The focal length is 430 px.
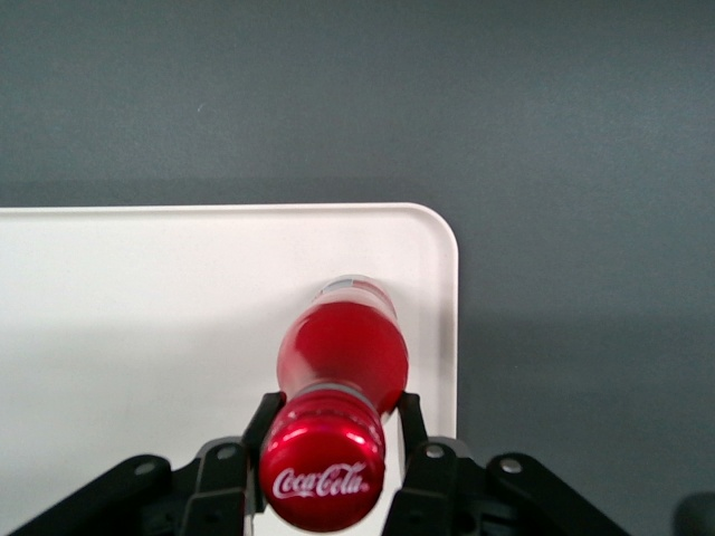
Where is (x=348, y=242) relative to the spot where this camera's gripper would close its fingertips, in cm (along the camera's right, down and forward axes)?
(0.0, -7.1, 13.7)

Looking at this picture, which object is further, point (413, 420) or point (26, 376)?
point (26, 376)

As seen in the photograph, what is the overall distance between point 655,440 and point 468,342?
15.7 centimetres

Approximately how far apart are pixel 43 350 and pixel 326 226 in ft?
0.70

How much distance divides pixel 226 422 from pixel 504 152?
26.8 cm

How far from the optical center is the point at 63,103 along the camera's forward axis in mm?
282

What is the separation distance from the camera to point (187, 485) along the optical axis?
9.9cm

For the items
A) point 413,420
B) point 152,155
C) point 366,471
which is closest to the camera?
point 366,471

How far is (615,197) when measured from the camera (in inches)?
11.57

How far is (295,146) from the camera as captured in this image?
287 mm

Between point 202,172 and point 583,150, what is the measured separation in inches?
10.15

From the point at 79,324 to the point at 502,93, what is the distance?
32.8 centimetres

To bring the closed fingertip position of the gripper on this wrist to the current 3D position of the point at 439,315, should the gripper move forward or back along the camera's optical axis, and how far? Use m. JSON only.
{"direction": "forward", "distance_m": 0.142}

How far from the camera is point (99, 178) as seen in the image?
28.6 centimetres

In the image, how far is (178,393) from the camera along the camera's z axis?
299 mm

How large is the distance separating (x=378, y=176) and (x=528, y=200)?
0.342 ft

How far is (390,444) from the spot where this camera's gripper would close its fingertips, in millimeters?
161

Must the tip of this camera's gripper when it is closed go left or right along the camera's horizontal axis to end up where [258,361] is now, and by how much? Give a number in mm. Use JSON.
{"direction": "left", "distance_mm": 62}

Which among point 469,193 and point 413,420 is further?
point 469,193

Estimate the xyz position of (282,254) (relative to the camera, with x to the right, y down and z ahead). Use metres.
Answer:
(-0.054, -0.010, 0.292)

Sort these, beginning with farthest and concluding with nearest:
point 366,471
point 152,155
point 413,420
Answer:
1. point 152,155
2. point 413,420
3. point 366,471

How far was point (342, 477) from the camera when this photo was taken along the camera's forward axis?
0.10m

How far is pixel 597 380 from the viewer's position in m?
0.30

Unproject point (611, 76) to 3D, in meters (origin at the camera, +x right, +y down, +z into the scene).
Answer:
(0.168, -0.129, 0.287)

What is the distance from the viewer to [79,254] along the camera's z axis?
0.29 m

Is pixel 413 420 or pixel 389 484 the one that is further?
pixel 389 484

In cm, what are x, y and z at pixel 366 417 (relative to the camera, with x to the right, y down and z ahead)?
(0.1, 3.7, 10.7)
